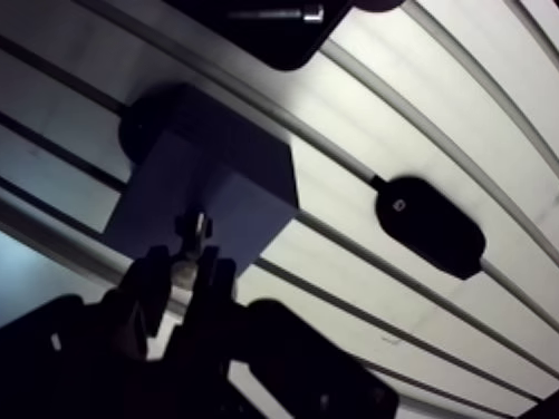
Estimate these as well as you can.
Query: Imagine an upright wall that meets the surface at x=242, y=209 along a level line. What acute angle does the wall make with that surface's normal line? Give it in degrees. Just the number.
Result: 2
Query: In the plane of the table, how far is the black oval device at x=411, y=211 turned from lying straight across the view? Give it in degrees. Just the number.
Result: 29
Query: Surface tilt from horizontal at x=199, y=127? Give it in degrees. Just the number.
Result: 90
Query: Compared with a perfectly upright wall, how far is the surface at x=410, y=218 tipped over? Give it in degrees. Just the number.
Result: 67
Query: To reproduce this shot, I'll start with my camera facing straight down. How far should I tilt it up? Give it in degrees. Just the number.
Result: 34
